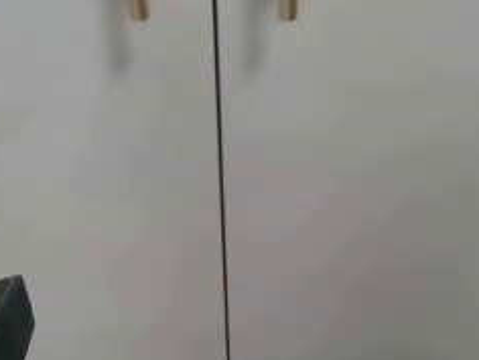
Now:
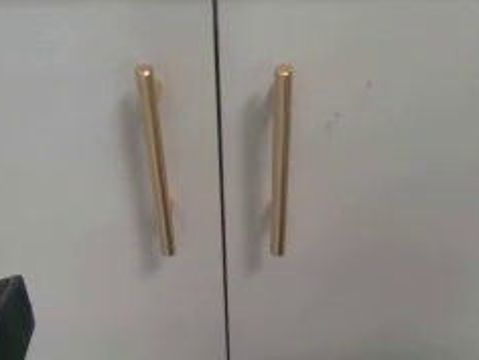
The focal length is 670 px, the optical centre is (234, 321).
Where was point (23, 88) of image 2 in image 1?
out of view
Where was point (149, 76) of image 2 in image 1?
out of view
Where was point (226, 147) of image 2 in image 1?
out of view
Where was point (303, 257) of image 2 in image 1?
[318, 54]
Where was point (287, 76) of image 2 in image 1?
out of view
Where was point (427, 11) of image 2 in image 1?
out of view
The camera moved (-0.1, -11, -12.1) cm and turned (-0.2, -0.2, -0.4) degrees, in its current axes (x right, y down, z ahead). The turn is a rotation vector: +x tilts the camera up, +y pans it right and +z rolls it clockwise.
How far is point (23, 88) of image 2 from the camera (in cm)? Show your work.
Match in image 1: out of view, so can't triangulate
Estimated depth ~ 39.9 cm
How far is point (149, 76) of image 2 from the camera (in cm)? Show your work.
Match in image 1: out of view, so can't triangulate
Estimated depth ~ 37.1 cm
